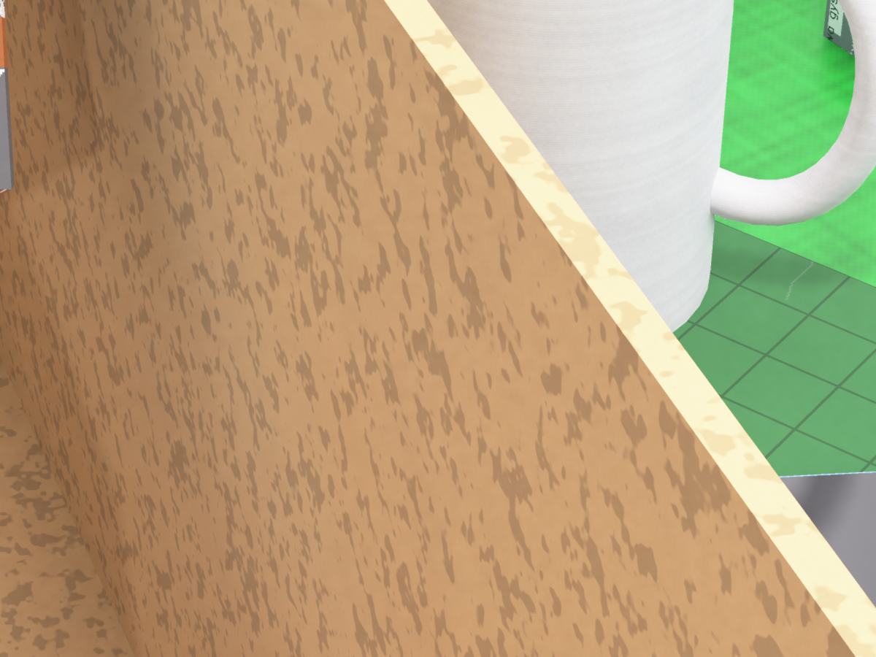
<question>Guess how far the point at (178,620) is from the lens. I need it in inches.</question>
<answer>approx. 20.7 inches</answer>
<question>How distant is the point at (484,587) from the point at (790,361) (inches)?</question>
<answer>approx. 12.0 inches</answer>
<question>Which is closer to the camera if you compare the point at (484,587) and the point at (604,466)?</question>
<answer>the point at (604,466)</answer>
